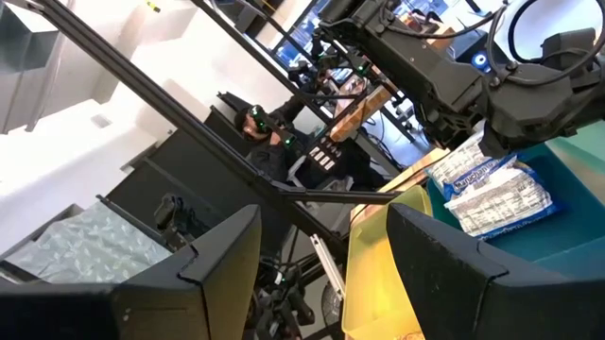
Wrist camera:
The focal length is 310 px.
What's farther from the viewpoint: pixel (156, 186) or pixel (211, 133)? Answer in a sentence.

Comparing pixel (156, 186) with pixel (211, 133), the object at greater depth is pixel (156, 186).

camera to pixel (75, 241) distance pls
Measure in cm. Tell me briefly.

The range from the camera to pixel (75, 241) is 212.7 cm.

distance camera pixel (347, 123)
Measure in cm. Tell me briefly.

The camera is separated from pixel (347, 123) by 165.2 cm.

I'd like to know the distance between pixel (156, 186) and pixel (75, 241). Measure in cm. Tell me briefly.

From pixel (156, 186) to pixel (75, 241) it is 92.3 cm.

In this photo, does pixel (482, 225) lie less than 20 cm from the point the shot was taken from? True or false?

False.

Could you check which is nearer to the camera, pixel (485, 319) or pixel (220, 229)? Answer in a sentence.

In this photo, of pixel (485, 319) and pixel (220, 229), the one closer to the camera is pixel (485, 319).

